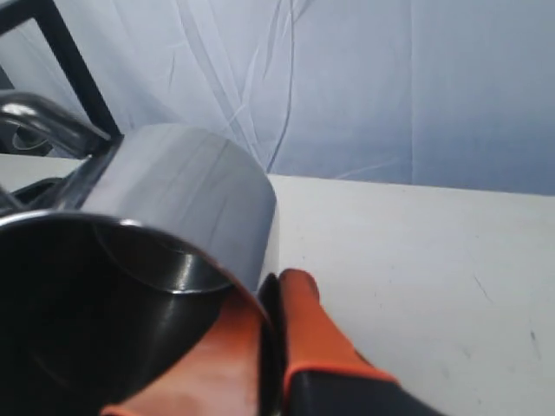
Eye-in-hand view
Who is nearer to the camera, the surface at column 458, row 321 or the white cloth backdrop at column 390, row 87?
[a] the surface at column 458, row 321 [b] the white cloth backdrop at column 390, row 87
[a] the surface at column 458, row 321

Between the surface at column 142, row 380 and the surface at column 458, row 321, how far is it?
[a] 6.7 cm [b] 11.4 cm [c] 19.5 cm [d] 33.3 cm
[d] 33.3 cm

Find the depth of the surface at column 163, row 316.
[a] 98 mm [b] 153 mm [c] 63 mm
[b] 153 mm

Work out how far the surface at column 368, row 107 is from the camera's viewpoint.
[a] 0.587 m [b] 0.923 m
[a] 0.587 m

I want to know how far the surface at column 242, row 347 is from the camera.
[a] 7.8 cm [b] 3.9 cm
[a] 7.8 cm

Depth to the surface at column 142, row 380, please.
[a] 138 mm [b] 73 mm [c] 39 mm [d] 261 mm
[a] 138 mm

